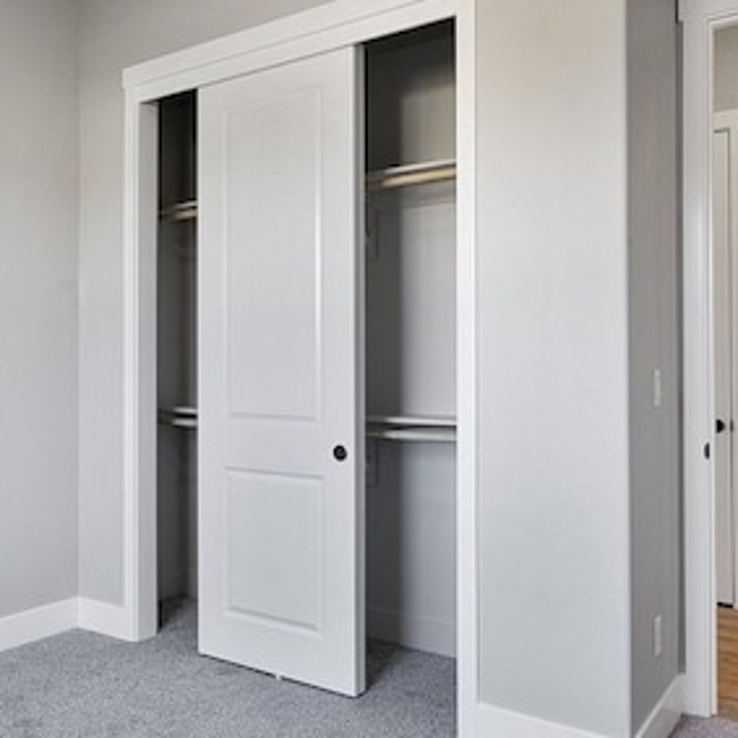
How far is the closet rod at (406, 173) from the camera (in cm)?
307.4
